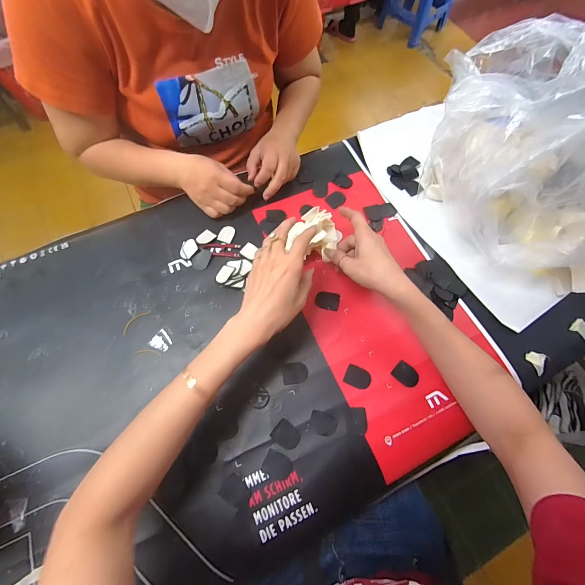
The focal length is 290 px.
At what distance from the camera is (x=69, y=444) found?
0.363 metres

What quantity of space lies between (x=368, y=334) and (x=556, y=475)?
0.750 feet

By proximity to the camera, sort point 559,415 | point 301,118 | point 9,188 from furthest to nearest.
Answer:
point 9,188
point 559,415
point 301,118

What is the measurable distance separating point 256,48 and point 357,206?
0.944 feet

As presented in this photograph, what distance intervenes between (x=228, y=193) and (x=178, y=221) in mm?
100

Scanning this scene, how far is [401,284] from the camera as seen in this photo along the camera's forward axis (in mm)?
347

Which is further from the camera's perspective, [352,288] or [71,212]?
[71,212]

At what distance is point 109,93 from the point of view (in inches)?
16.69

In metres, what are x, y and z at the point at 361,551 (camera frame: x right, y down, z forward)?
(0.094, 0.353, 0.396)

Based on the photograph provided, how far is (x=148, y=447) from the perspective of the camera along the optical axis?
0.261 meters

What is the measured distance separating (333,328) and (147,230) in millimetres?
338

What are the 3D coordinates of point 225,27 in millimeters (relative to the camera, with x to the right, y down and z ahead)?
(-97, -384, 422)

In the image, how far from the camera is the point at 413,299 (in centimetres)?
34.0

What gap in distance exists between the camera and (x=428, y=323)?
1.105 ft

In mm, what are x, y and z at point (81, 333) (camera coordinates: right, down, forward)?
(-299, 58, 411)

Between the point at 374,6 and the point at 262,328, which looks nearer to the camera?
the point at 262,328

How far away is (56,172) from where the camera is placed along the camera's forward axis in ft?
4.355

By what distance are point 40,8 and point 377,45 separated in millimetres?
2124

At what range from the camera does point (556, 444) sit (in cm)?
29.2

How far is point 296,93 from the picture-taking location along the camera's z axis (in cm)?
54.6

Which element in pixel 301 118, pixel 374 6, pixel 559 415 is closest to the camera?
pixel 301 118

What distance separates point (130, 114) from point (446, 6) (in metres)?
2.191

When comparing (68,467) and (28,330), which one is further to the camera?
(28,330)
